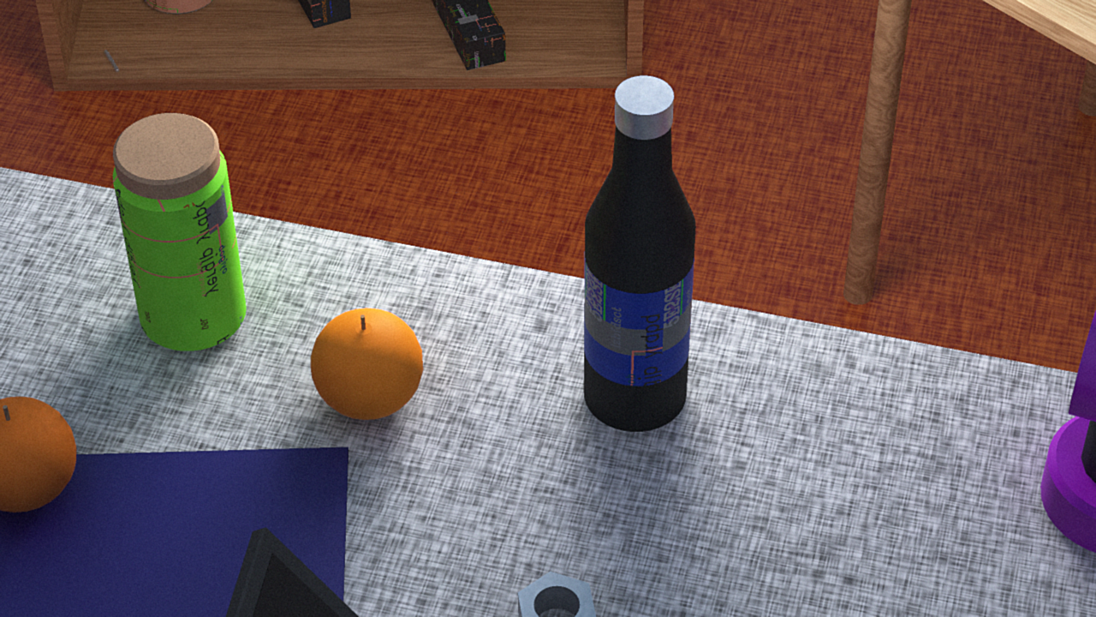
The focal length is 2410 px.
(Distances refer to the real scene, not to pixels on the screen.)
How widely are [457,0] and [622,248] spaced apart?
51.94 inches

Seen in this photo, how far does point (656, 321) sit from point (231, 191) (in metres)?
1.194

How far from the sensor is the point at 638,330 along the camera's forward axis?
131.7cm

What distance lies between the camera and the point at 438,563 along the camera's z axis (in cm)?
131.7

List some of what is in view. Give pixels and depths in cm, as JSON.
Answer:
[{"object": "jar", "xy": [179, 231], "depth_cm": 134.6}]

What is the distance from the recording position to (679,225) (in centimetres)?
128.0

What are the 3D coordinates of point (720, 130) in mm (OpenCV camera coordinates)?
(179, -184, 2497)

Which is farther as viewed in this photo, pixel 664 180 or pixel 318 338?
pixel 318 338

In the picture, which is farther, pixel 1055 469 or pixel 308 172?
pixel 308 172

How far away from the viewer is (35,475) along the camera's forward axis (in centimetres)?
130.3

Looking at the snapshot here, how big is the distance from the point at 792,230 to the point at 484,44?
39.0cm

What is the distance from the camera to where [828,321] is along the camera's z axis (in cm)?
231.1

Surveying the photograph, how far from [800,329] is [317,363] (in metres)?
0.291

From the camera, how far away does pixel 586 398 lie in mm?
1389

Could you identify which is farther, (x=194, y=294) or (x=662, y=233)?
(x=194, y=294)

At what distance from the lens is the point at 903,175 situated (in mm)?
2450

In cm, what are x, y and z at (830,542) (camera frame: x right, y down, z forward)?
(15.5, 12.9, 132.5)

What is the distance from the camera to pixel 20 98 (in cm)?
253.7
